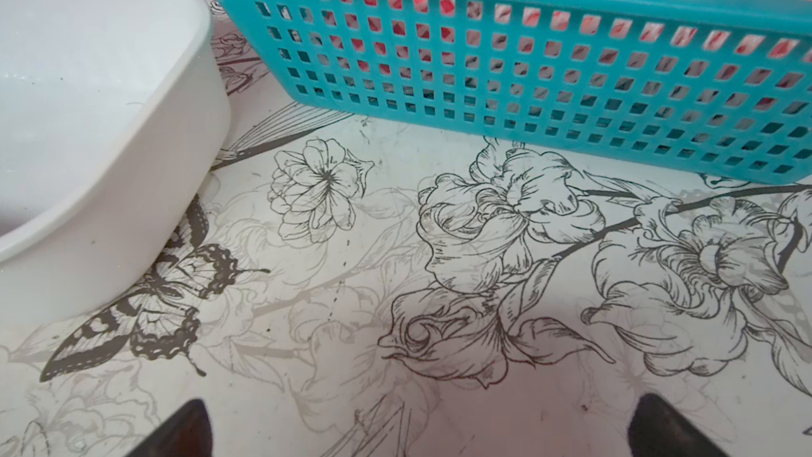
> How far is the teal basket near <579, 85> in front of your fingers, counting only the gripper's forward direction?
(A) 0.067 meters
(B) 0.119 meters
B
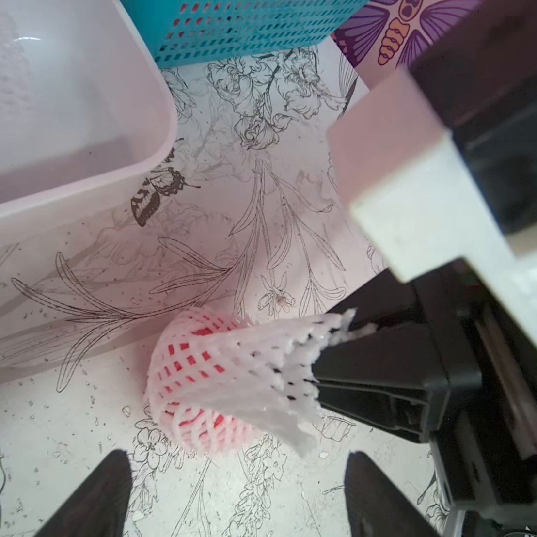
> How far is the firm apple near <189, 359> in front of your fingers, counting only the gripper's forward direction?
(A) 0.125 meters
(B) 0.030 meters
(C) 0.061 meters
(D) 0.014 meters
C
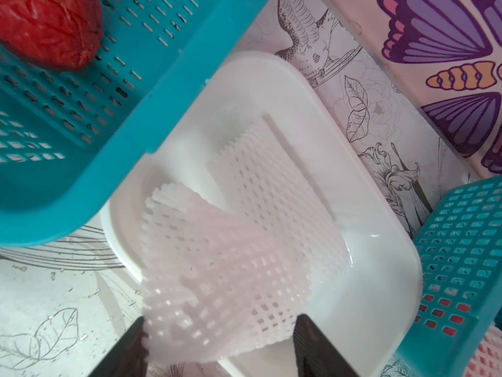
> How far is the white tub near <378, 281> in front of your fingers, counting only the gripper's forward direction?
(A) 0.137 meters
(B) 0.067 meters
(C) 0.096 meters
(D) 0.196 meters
C
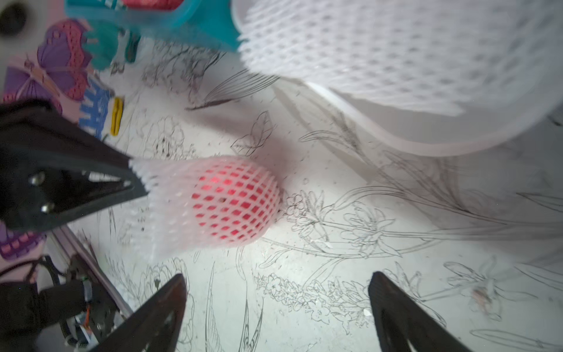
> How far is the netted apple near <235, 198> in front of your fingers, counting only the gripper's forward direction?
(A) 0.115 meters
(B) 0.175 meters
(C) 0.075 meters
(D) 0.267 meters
C
